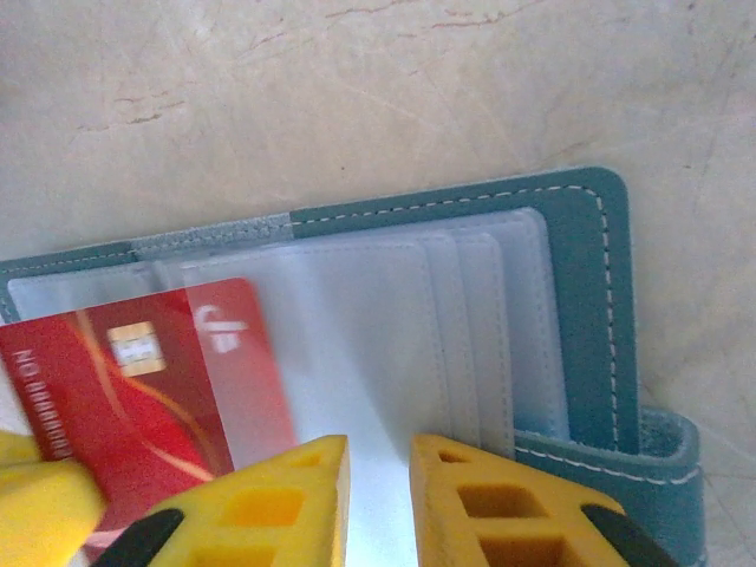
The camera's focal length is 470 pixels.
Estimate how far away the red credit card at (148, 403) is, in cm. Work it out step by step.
Actual span ≈ 5.2 cm
Endpoints: (36, 435), (275, 369)
Span in the image = √((275 − 36)² + (435 − 369)²) = 248 px
Depth = focal length × actual span ÷ span in the image = 470 × 5.2 ÷ 248 = 9.9 cm
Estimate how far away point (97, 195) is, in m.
0.115
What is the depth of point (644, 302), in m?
0.073
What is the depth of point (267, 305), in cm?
9.3
